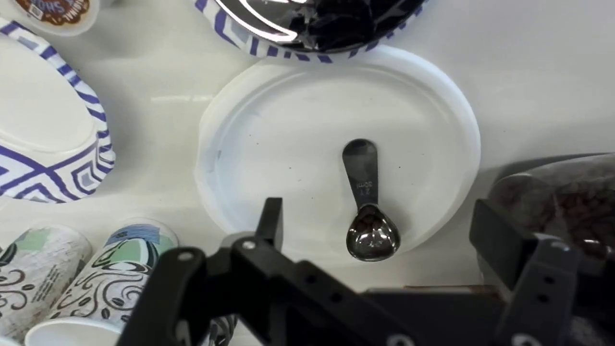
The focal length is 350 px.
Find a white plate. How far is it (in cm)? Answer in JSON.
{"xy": [269, 129], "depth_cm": 27.7}
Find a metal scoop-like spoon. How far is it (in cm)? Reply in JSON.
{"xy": [362, 173], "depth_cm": 29.7}
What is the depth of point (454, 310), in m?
0.09
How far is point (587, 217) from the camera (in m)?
0.21
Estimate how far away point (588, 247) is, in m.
0.20
